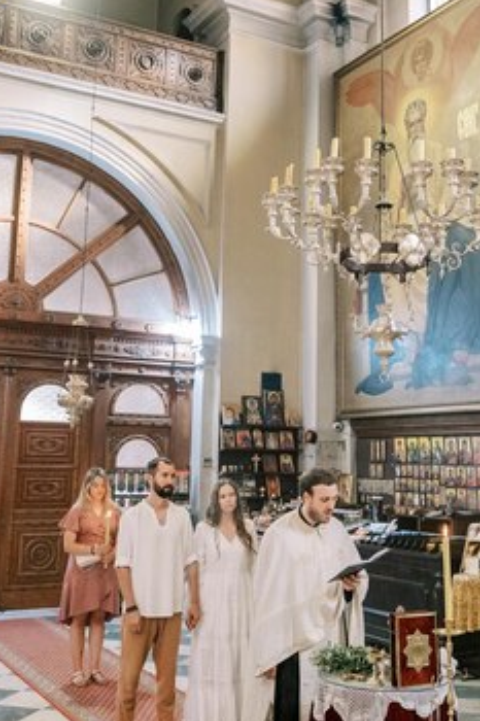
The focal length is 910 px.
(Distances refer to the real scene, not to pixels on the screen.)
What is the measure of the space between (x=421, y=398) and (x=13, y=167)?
18.6 feet

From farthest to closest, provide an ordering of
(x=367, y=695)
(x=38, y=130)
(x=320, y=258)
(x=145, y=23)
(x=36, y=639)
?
1. (x=145, y=23)
2. (x=38, y=130)
3. (x=36, y=639)
4. (x=320, y=258)
5. (x=367, y=695)

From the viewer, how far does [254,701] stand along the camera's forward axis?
16.9 ft

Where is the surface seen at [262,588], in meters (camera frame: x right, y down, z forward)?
(0.11, 1.08, 4.42)

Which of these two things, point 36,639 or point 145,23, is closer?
point 36,639

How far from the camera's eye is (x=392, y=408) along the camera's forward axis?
35.2 feet

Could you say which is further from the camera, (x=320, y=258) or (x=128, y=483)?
(x=128, y=483)

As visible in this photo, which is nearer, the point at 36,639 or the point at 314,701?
the point at 314,701

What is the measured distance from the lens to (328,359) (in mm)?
11927

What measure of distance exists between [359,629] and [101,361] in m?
7.69

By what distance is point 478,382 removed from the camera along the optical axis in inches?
373

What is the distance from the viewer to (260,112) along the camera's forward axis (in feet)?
40.5

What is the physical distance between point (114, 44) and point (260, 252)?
3.29m

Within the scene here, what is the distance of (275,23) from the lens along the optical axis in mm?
12417

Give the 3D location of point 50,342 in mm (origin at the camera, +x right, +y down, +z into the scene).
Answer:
(-2311, -229, 11309)

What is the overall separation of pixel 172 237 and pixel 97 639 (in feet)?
19.1

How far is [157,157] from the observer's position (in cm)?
1172

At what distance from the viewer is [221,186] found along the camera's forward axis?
39.3 ft

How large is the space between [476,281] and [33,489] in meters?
5.73

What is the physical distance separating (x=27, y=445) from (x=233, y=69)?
5.66m

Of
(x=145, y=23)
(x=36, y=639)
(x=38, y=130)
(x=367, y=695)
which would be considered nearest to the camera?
(x=367, y=695)

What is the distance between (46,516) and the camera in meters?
11.2

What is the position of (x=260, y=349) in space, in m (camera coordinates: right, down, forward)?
(0.28, -0.16, 11.91)
